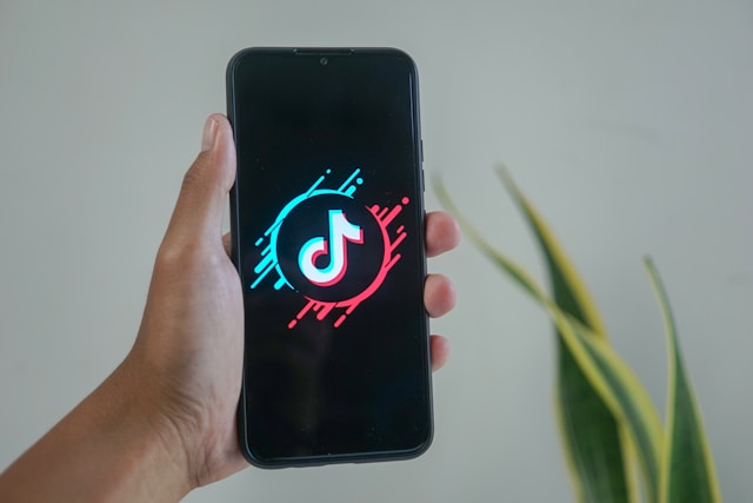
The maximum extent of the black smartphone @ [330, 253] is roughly 0.163 meters.
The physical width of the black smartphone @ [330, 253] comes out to 0.074 meters.
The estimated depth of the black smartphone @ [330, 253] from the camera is 0.470 meters.
